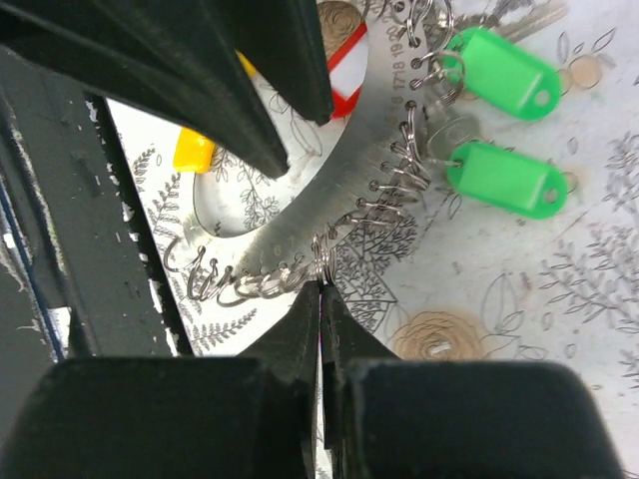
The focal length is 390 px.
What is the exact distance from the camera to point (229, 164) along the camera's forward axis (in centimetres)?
17.4

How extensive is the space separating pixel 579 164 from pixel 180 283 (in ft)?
0.586

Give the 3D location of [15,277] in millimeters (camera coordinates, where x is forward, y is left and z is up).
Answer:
(191, 152, -17)

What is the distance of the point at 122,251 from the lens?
7.30 inches

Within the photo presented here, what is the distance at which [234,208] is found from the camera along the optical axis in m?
0.176

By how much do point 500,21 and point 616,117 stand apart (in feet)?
0.192

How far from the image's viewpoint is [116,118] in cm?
18.1

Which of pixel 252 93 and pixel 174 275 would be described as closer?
pixel 252 93

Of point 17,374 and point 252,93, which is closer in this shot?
point 252,93

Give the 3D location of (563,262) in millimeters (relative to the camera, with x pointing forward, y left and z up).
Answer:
(157, -98, -8)

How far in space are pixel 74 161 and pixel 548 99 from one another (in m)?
0.210

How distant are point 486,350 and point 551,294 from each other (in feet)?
0.115

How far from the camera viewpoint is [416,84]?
0.519 feet

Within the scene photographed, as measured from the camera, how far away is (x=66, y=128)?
0.605ft

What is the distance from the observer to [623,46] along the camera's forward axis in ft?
0.484

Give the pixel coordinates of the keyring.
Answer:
(344, 185)

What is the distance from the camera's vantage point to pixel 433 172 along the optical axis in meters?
0.162

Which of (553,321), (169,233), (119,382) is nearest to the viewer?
(119,382)
